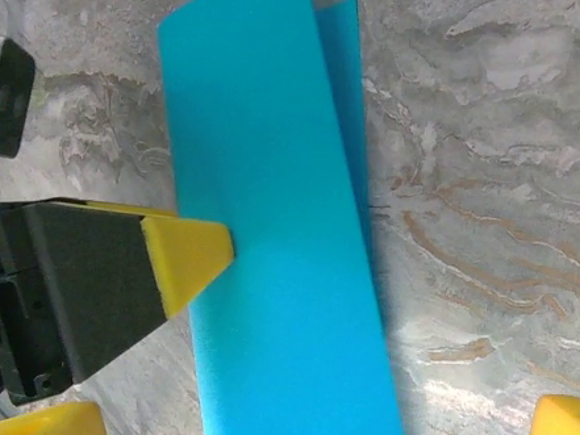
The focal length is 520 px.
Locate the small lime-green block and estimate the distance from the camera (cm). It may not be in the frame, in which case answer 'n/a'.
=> n/a
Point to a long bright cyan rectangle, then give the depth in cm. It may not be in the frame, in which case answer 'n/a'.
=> <279, 268>, 20 centimetres
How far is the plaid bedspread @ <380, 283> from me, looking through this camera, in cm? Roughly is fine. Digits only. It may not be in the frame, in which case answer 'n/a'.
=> n/a
